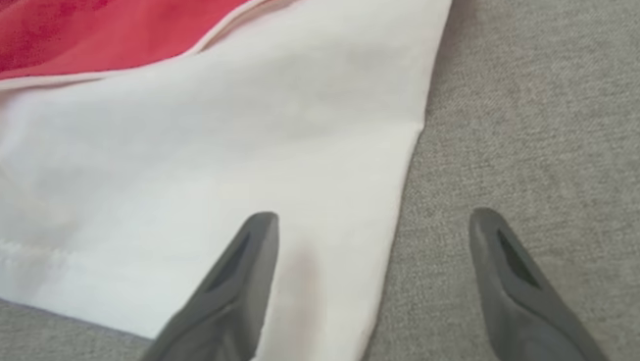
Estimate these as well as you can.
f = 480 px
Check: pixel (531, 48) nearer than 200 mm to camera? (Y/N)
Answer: Y
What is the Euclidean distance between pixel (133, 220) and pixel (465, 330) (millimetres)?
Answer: 104 mm
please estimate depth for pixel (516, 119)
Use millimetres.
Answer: 126 mm
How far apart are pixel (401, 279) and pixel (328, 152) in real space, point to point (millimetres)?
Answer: 49 mm
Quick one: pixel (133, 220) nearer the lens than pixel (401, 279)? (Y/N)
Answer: N
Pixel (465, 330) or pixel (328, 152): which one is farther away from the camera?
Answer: Pixel (328, 152)
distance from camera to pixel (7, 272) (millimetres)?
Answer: 158 mm
